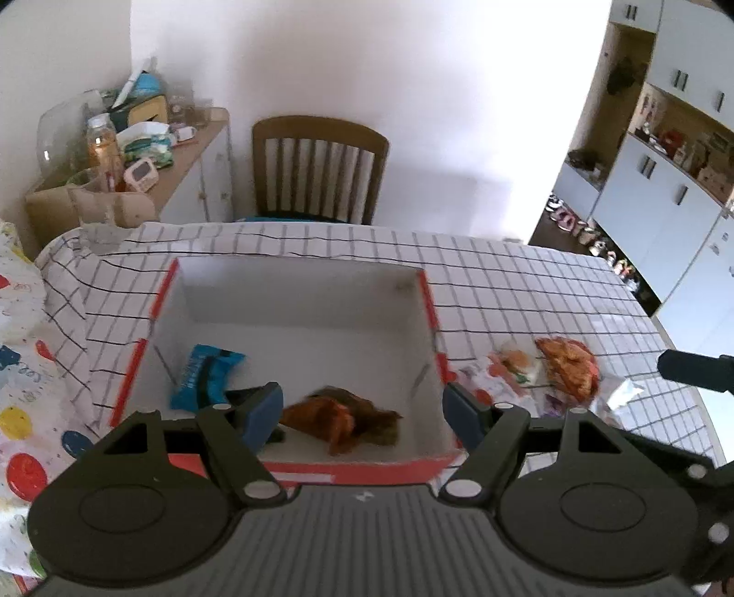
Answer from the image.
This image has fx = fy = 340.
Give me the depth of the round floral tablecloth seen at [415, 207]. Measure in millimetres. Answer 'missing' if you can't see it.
missing
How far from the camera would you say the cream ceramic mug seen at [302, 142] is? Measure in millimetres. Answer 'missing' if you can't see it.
missing
